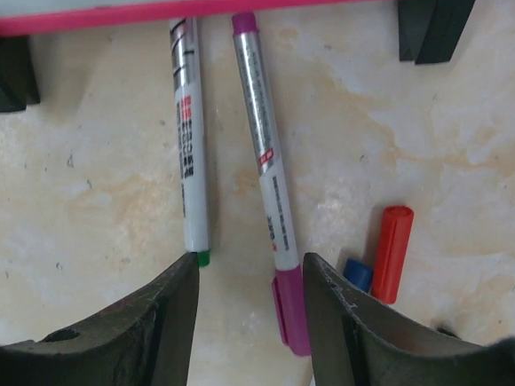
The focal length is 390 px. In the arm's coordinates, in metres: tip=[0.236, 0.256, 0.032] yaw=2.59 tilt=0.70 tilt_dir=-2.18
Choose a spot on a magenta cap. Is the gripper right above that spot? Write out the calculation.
Magenta cap: pixel (288, 279)
Going straight down, the gripper lands at: (249, 248)
Offset right in the image ≈ 0.016 m
Offset up in the image ≈ -0.013 m
Image right, in the arm's axes = (cos(yaw), sin(yaw)) = (cos(2.59), sin(2.59)) = (-0.852, 0.524)
Image up, in the arm's axes = (-sin(yaw), cos(yaw)) = (-0.524, -0.852)
Move = offset right × image right + offset up × image up = 0.016 × (-0.852, 0.524) + (-0.013) × (-0.524, -0.852) = (-0.007, 0.019) m
New position = tip + move = (0.236, 0.256) + (-0.007, 0.019) = (0.229, 0.275) m
Length of the move = √((-0.007)² + 0.019²) = 0.02025 m
Lined up (within 0.02 m)? 0.02025 ≥ 0.02, so no
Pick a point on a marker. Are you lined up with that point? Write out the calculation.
Marker: pixel (184, 27)
Going straight down, the gripper lands at: (249, 248)
Offset right in the image ≈ -0.025 m
Offset up in the image ≈ 0.086 m
Image right, in the arm's axes = (cos(yaw), sin(yaw)) = (cos(2.59), sin(2.59)) = (-0.852, 0.524)
Image up, in the arm's axes = (-sin(yaw), cos(yaw)) = (-0.524, -0.852)
Move = offset right × image right + offset up × image up = -0.025 × (-0.852, 0.524) + 0.086 × (-0.524, -0.852) = (-0.024, -0.086) m
New position = tip + move = (0.236, 0.256) + (-0.024, -0.086) = (0.212, 0.170) m
Length of the move = √((-0.024)² + (-0.086)²) = 0.089 m
Lined up (within 0.02 m)? 0.089 ≥ 0.02, so no
